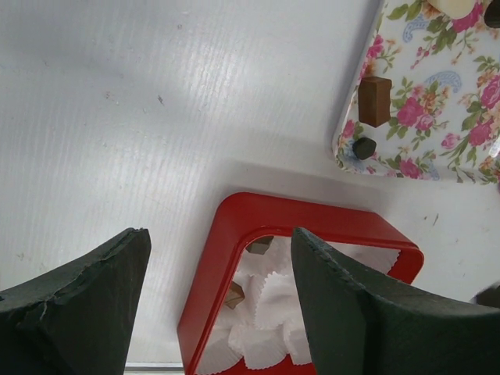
In an upside-down mirrored copy of this picture, flipped only top to bottom, which half holds the brown block at x=373, y=93: left or right? right
The brown block at x=373, y=93 would vanish from the frame earliest under a pan in which direction, right or left? left
After turning this image 90 degrees to the right, is the floral tray at x=458, y=133 in the bottom or top half? bottom
